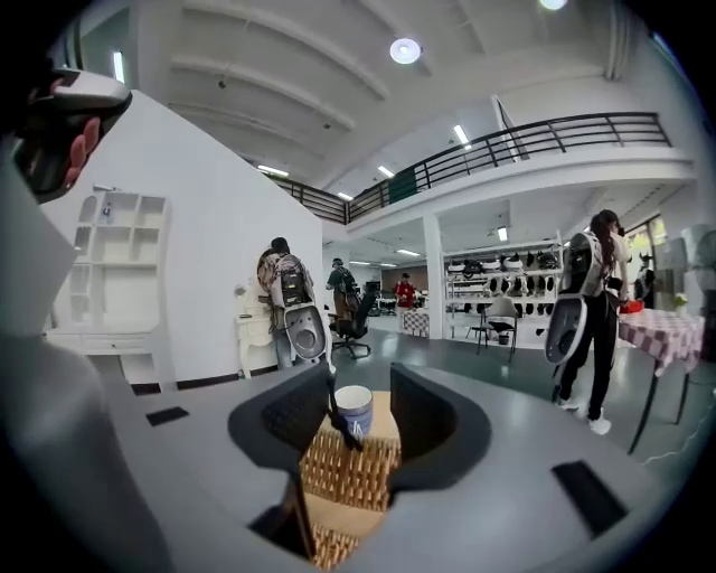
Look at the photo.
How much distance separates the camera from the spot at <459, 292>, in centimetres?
Maybe 653.6cm.
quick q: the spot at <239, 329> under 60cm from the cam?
No
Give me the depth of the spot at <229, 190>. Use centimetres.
Approximately 144.0cm.
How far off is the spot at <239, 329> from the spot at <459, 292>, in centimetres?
Close to 744.9cm.
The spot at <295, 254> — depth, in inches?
Looks like 80.0in.
